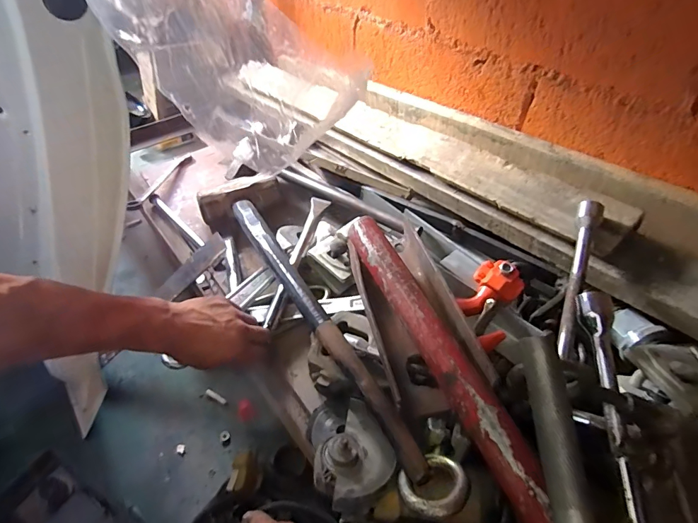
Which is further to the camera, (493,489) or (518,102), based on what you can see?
(518,102)

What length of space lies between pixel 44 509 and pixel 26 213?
0.316 metres

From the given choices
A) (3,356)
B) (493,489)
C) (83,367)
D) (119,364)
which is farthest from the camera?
(119,364)

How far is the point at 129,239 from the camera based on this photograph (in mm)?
908

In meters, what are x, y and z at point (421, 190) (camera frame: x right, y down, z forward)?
(0.121, -0.121, 0.709)

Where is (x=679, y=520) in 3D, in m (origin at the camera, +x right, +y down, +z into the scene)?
(0.264, 0.209, 0.353)

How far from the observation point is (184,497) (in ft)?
1.780

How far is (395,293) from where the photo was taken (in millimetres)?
486

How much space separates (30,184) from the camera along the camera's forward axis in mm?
432

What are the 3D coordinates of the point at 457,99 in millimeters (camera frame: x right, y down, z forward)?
(185, -282, 729)

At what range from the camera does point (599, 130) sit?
1.896 feet

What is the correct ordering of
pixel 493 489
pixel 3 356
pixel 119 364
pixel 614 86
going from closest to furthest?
pixel 3 356 → pixel 493 489 → pixel 614 86 → pixel 119 364

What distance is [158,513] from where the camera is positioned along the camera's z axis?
20.87 inches

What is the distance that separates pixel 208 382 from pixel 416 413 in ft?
1.243

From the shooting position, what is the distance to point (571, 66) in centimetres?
56.8

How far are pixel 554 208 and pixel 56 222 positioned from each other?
24.84 inches

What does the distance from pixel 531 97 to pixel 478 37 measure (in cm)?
12.5

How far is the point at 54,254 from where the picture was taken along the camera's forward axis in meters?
0.478

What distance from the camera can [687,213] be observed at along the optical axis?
0.513m

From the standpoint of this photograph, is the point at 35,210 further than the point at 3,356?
Yes

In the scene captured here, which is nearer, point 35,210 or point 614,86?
point 35,210

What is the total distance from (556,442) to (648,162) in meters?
0.421

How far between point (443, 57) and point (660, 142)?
0.347 meters
